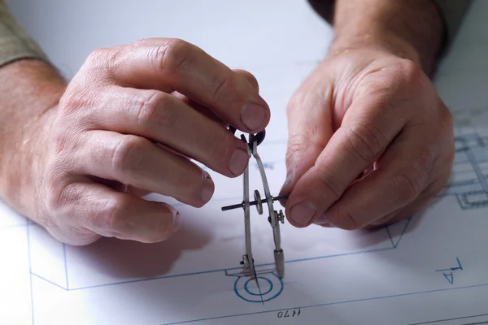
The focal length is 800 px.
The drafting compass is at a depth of four hundred fifty-three millimetres.
